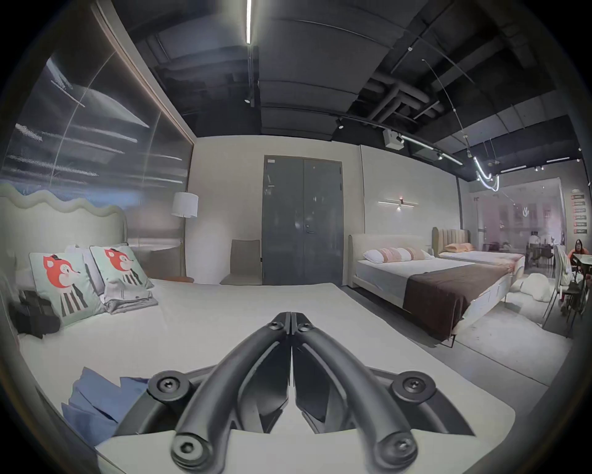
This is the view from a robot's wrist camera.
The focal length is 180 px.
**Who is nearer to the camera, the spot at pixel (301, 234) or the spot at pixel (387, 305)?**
spot at pixel (387, 305)

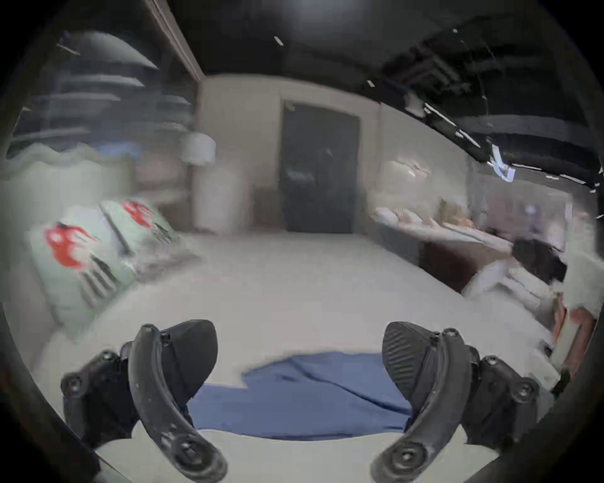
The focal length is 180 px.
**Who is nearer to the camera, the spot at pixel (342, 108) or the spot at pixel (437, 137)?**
spot at pixel (342, 108)

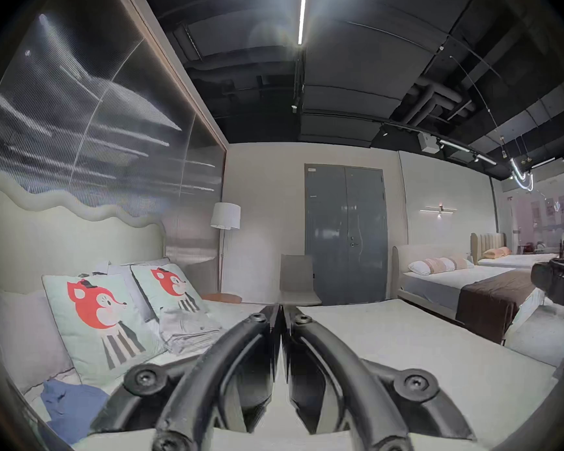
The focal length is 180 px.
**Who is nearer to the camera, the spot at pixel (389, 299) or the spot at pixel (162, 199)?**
spot at pixel (162, 199)

